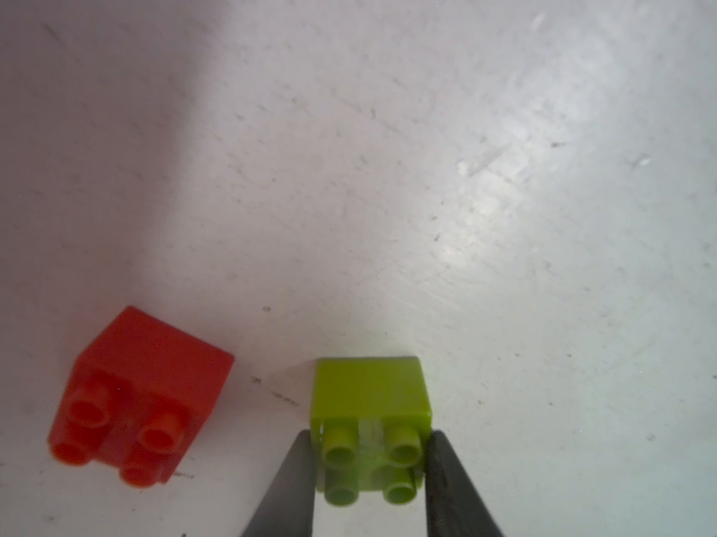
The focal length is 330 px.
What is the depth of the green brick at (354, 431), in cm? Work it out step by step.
Actual span ≈ 3.1 cm
Edge pixels: (311, 432), (431, 430)
Span in pixels = √((431 - 311)² + (432 - 430)²) = 120 px
Distance from the camera = focal length × actual span / span in pixels = 330 × 3.1 / 120 = 8.5 cm
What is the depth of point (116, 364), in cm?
7.7
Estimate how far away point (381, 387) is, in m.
0.090
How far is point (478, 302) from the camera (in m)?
0.091
